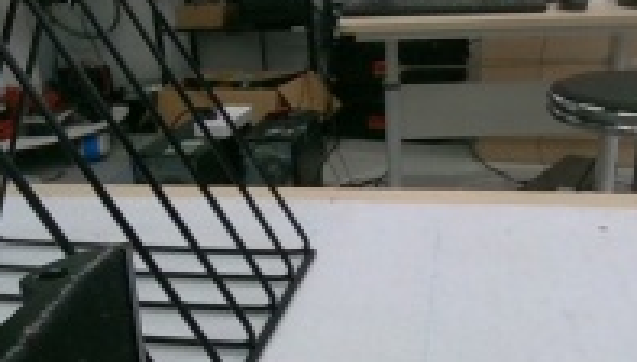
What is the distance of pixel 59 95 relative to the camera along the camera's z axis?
3.066 meters

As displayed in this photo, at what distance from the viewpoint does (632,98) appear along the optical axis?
1013mm

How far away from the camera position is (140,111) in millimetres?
3319

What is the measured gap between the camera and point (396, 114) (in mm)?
1887

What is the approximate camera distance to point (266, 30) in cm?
319.3

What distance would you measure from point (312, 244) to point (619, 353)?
7.04 inches

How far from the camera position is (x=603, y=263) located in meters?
0.345

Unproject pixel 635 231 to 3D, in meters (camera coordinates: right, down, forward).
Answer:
(0.178, 0.028, 0.380)

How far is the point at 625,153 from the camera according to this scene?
2403 millimetres

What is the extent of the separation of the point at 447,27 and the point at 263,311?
3.868 ft

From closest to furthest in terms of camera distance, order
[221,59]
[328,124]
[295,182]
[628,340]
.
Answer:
1. [628,340]
2. [295,182]
3. [328,124]
4. [221,59]

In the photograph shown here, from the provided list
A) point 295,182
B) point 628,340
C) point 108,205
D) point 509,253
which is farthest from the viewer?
point 295,182

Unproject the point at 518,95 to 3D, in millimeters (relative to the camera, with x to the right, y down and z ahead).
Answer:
(539, -227, 1875)

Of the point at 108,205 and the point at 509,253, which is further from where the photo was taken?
the point at 509,253

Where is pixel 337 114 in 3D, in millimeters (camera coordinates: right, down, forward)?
(91, -281, 3102)

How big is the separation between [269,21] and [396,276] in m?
2.913

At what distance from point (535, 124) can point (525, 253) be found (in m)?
1.630

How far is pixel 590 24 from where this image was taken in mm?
1381

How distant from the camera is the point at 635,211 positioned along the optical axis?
40.7 cm

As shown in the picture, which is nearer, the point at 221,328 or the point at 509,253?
the point at 221,328

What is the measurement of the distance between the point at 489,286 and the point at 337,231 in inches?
4.20

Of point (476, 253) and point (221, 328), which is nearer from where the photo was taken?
point (221, 328)

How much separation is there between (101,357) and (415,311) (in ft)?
0.790
